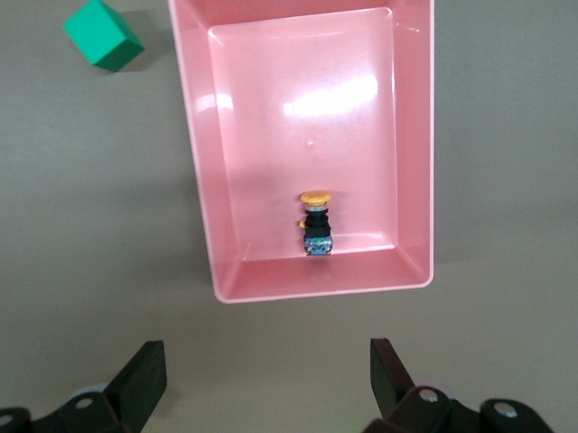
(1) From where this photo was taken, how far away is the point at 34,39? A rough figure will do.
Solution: 42cm.
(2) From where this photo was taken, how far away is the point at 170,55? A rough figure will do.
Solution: 42cm.
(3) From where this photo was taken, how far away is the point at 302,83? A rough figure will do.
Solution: 42cm.
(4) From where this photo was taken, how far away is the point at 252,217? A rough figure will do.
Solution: 47cm.
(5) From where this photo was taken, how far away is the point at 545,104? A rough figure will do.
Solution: 43cm.
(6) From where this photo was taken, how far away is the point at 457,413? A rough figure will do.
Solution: 10cm.
